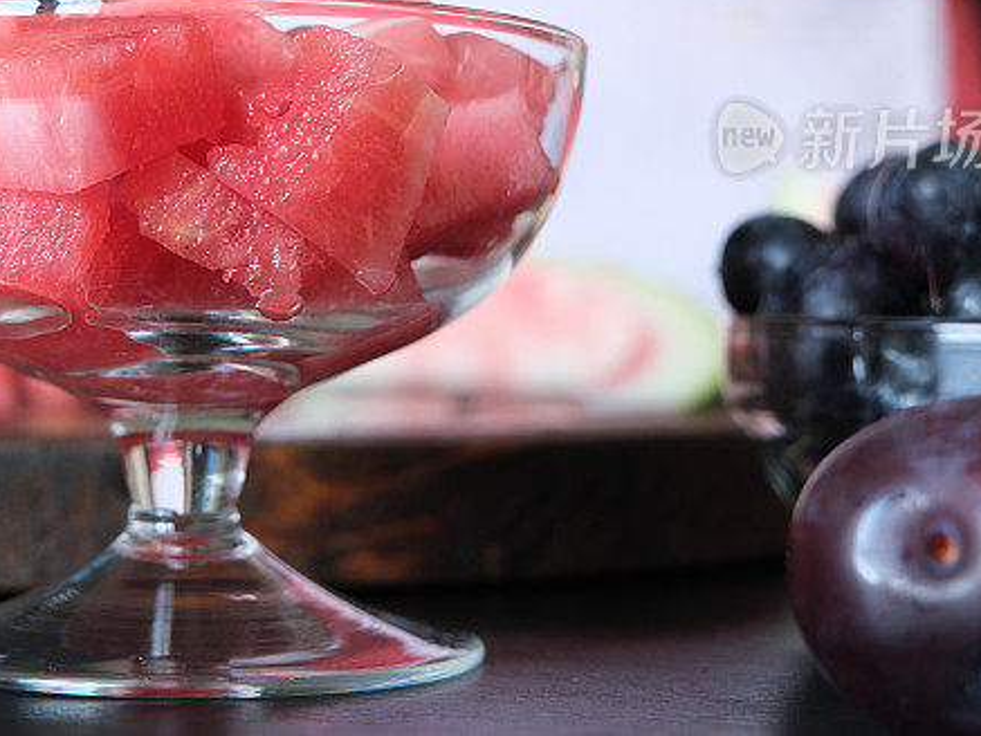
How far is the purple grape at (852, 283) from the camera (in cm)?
75.7
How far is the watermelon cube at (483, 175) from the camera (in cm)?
75.2
